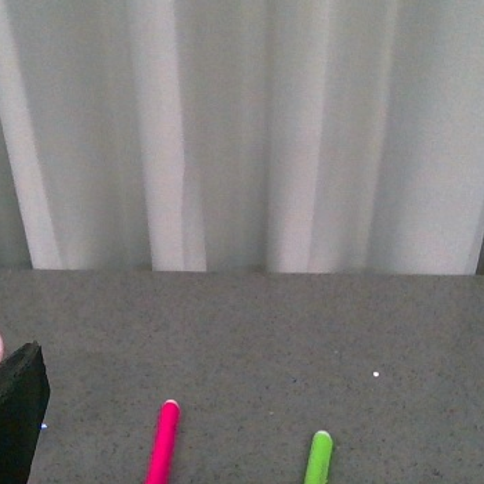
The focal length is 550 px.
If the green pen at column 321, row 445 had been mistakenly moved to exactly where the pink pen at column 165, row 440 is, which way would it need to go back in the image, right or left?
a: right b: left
a: right
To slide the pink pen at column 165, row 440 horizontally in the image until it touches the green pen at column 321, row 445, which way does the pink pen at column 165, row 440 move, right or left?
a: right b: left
a: right
